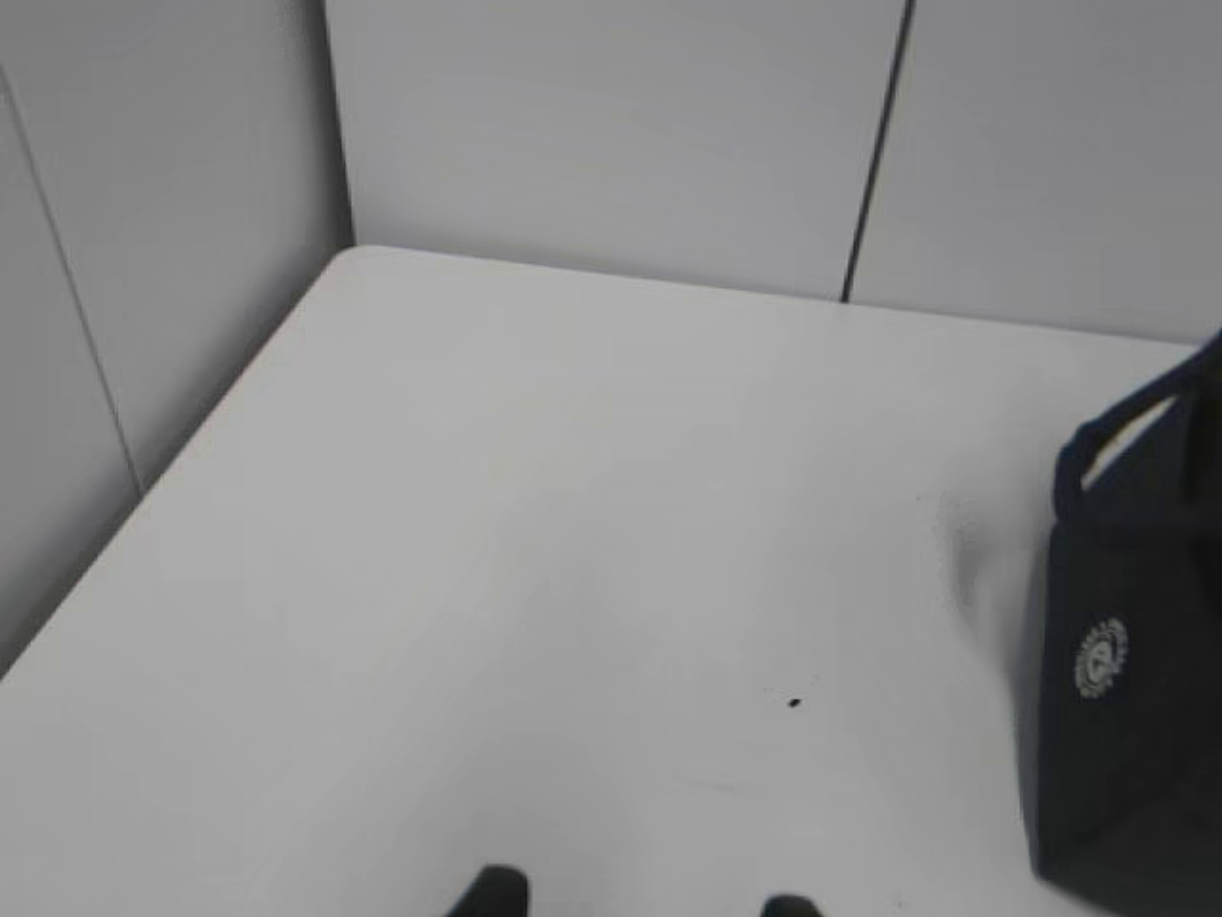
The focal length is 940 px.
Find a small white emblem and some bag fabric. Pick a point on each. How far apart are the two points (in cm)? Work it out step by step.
Small white emblem: at (1104, 648), depth ~ 39.2 cm
Bag fabric: at (1127, 812), depth ~ 32.4 cm
Gap across the image ~ 4.9 cm
Depth gap = 39.2 - 32.4 = 6.8 cm
Distance = sqrt(gap across the image**2 + depth gap**2) = sqrt(4.9**2 + 6.8**2) = 8.4 cm
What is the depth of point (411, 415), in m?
0.573
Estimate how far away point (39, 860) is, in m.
0.358
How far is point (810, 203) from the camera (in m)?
0.679
